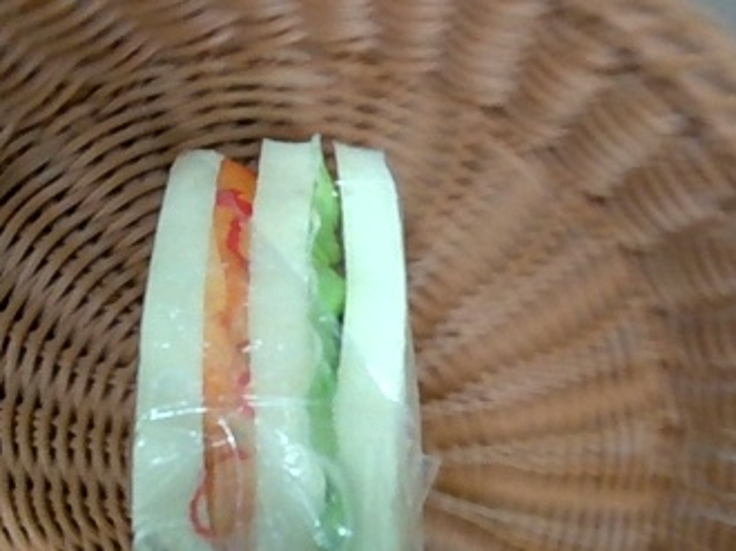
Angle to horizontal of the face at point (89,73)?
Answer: 45°.
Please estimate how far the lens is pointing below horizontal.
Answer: 84°.
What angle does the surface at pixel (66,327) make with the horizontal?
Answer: 7°.
